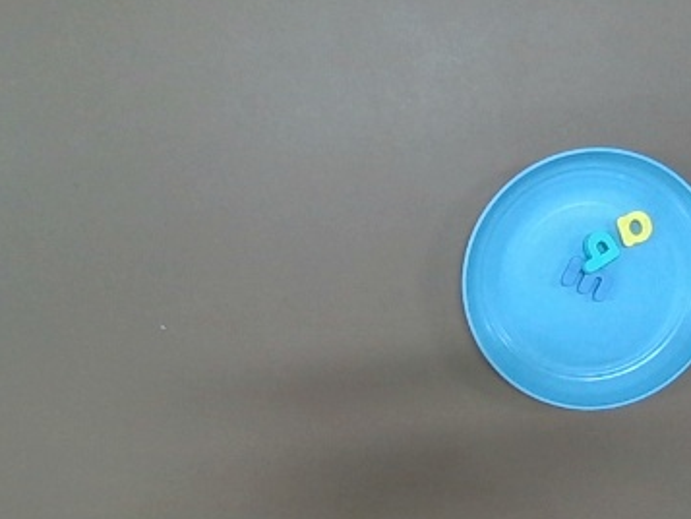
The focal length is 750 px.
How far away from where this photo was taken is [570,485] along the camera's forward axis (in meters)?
0.580

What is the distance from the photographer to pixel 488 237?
55.3 cm

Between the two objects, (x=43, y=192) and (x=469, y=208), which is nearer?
(x=469, y=208)

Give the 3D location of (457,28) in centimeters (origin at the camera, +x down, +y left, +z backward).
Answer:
(-17.0, -8.4, -55.9)

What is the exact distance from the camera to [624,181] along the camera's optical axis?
542mm

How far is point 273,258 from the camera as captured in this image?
593mm

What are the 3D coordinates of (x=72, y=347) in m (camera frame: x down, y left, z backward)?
(0.071, 0.213, -0.621)

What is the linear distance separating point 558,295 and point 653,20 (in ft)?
0.704

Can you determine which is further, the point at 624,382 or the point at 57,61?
the point at 57,61

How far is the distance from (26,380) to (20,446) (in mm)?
56

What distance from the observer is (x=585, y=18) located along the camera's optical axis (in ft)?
1.794

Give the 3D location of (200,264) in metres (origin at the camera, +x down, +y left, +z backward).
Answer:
(0.005, 0.110, -0.601)

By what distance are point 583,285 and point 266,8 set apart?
1.025 feet

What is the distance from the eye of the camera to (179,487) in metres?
0.622

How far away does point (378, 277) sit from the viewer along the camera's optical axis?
1.918 feet

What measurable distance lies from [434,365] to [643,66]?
0.276 meters

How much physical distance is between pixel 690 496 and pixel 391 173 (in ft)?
1.165

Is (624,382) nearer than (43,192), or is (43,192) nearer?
(624,382)

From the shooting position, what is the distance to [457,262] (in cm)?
57.6

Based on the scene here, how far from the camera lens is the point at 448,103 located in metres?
0.566

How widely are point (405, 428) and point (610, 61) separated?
32.3cm
